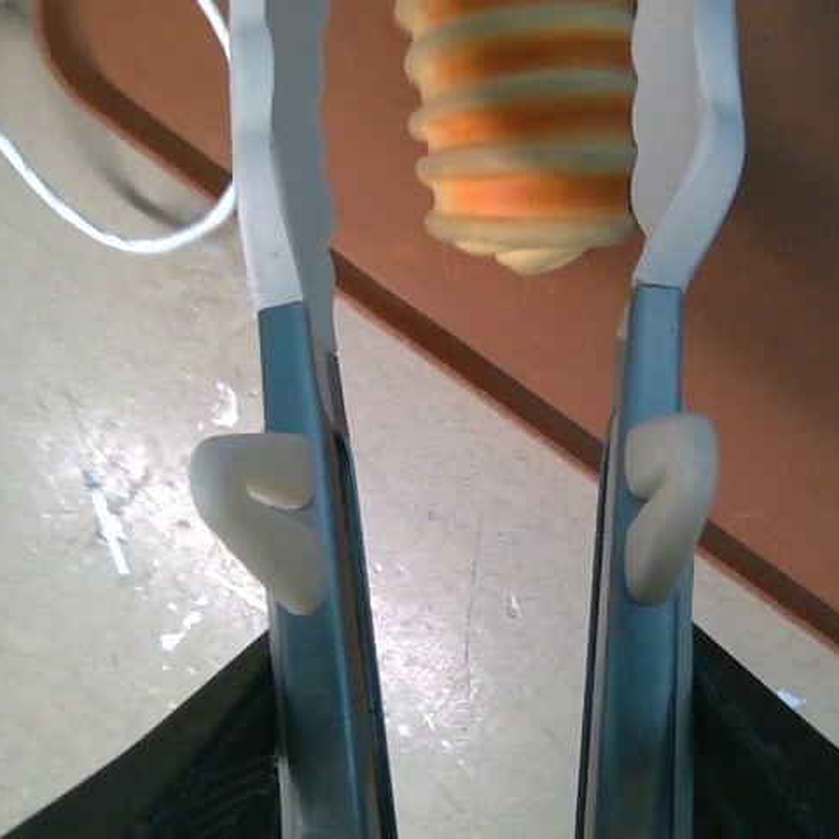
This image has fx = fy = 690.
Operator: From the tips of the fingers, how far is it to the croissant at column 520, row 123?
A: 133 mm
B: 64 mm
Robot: A: 133 mm
